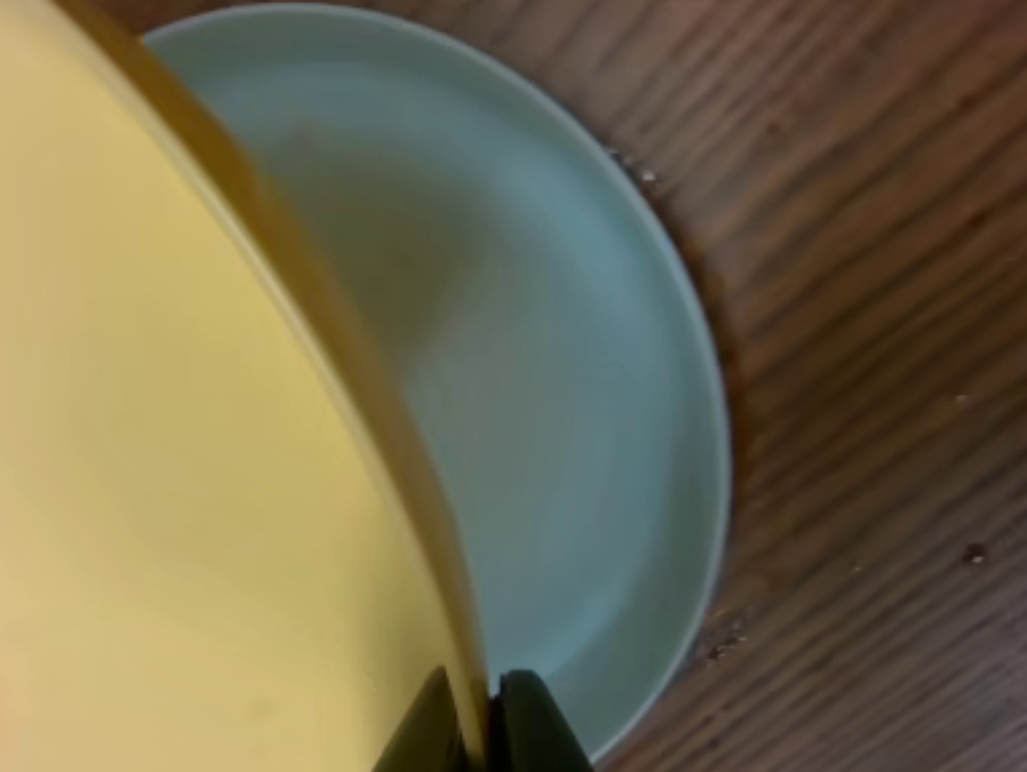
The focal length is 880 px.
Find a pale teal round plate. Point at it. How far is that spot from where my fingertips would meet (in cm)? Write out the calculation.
Where the fingertips would meet: pixel (479, 718), depth ~ 9.5 cm
Pale teal round plate: pixel (544, 377), depth ~ 19.0 cm
Ahead = object depth - fingertip depth = 19.0 - 9.5 = 9.5 cm
Right of the fingertips ~ 1.4 cm
Down from the fingertips ~ -3.9 cm
Straight-line distance = sqrt(ahead**2 + right**2 + down**2) = sqrt(9.5**2 + 1.4**2 + (-3.9)**2) = 10.4 cm
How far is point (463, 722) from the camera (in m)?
0.079
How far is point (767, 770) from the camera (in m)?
0.200
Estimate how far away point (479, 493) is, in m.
0.199
